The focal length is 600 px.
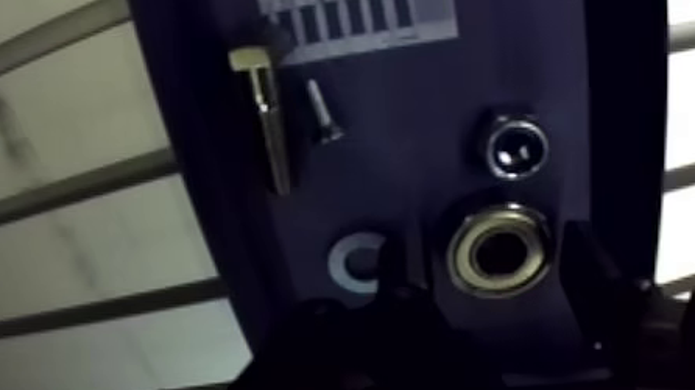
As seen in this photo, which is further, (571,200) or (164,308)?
(164,308)

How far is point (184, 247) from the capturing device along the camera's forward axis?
0.20 m

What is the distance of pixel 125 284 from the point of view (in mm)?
205

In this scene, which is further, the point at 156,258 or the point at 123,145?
the point at 156,258

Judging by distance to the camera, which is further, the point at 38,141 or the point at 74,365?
the point at 74,365

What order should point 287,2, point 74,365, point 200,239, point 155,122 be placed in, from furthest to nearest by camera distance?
point 74,365 > point 200,239 > point 155,122 > point 287,2

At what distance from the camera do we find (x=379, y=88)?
16.1 cm

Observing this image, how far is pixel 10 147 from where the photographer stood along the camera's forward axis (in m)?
0.18

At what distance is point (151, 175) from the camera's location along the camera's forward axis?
0.19 meters

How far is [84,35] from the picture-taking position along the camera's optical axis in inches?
6.45

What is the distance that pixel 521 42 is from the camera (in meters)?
0.15

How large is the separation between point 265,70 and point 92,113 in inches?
2.52

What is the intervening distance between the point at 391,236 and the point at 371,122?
0.125 feet

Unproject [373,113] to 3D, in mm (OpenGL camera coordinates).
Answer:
(7, 23, -164)

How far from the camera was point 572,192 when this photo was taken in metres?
0.18

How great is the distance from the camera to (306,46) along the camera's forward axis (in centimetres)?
15.5

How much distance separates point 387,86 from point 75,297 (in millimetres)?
142

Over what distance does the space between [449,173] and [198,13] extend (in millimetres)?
84

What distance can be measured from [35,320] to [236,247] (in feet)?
0.40

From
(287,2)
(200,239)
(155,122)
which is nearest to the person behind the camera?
(287,2)

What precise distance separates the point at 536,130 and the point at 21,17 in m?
0.16

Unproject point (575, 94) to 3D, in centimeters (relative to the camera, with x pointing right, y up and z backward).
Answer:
(6.5, 2.9, -16.0)

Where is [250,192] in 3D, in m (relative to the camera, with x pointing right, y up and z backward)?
(-0.028, 0.001, -0.173)
